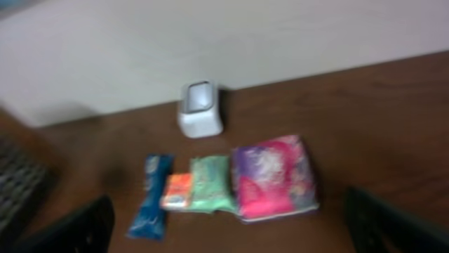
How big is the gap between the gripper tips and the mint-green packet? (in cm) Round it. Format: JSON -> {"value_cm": 31}
